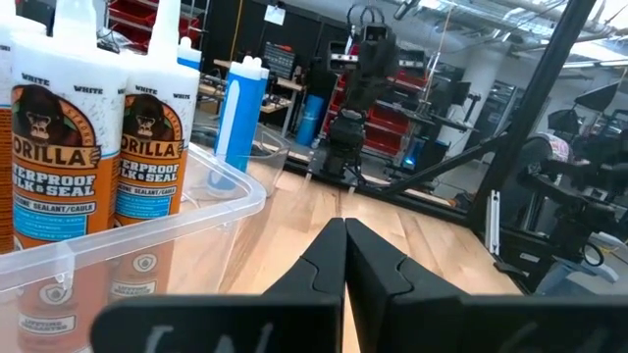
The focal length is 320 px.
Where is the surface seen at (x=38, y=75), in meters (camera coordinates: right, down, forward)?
(-0.133, -0.050, 0.150)

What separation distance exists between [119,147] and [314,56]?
15.075 ft

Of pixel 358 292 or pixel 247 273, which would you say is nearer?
pixel 358 292

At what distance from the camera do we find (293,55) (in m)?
4.477

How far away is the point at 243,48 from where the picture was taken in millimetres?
4500

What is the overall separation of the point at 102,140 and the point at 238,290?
0.216 m

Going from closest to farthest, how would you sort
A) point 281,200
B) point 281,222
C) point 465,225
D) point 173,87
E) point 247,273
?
1. point 173,87
2. point 247,273
3. point 281,222
4. point 281,200
5. point 465,225

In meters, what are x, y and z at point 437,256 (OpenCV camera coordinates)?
(0.217, 0.139, 0.570)

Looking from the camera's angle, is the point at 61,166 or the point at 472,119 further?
the point at 472,119

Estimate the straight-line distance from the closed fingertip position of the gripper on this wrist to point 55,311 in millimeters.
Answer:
143

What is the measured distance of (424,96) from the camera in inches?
173.02

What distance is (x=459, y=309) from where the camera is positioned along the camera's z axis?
37 millimetres

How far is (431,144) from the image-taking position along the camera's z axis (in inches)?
167.27

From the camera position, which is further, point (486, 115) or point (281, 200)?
point (486, 115)

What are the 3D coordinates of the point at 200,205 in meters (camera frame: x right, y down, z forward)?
(-0.102, 0.023, 0.279)

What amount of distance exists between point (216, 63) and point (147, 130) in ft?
15.812

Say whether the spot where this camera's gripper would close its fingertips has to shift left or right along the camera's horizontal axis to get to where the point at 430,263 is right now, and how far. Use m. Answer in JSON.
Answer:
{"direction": "right", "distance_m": 0.181}

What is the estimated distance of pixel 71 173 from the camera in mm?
172

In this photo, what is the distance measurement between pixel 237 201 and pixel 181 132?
0.060m

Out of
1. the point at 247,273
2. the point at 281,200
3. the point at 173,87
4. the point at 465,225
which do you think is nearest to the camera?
the point at 173,87

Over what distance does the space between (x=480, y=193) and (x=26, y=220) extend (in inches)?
31.49

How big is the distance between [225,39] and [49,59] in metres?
4.884

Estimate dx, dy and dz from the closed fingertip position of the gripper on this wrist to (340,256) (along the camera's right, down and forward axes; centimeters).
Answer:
(-0.4, -0.1, -3.4)

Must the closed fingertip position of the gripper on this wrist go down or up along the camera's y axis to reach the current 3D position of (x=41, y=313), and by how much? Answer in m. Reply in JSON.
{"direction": "down", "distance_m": 0.041}

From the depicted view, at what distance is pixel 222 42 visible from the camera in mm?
4493

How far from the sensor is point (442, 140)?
4.392 metres

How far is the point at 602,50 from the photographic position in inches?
160.83
